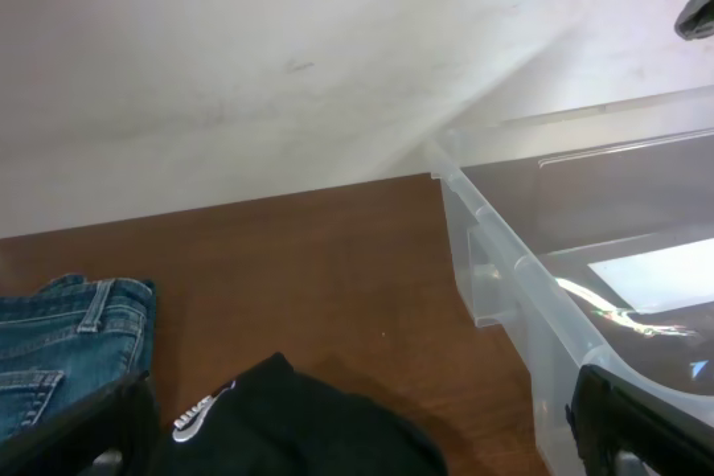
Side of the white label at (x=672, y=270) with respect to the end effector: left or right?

Right.

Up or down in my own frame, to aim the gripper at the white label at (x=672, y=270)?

Down.

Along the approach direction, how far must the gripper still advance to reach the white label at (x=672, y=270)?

24.0 centimetres.

